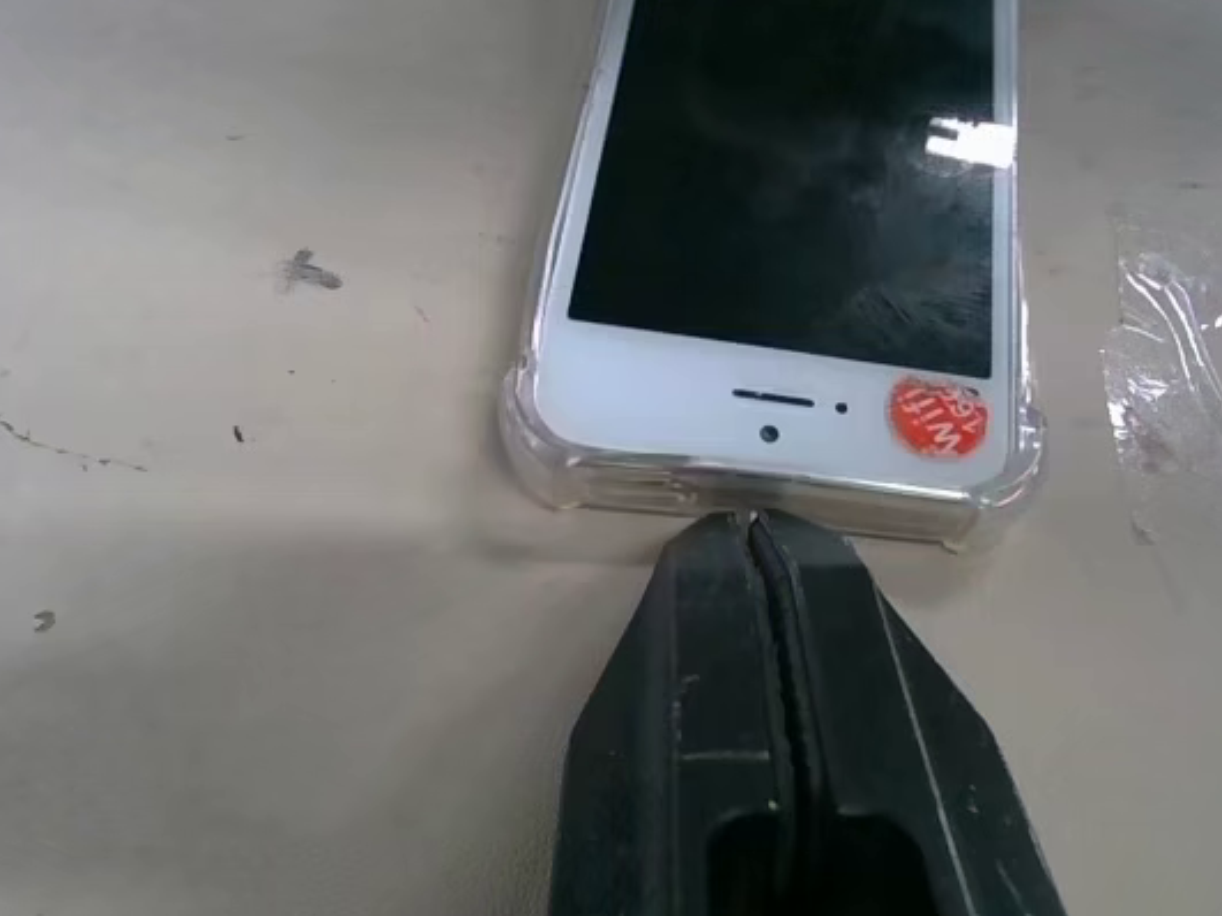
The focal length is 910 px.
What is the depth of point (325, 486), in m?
0.104
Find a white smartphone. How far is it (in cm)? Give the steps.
Location: (783, 291)
Edge pixels: (558, 224), (1013, 224)
Size in the image = 1013 - 558 = 455 px
Real size ~ 5.8 cm
Distance from the camera = focal length * real size / size in the image = 910 * 5.8 / 455 = 11.6 cm
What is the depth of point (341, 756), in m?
0.092
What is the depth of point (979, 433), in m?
0.104
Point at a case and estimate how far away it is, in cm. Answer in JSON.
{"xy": [567, 475], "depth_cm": 10.0}
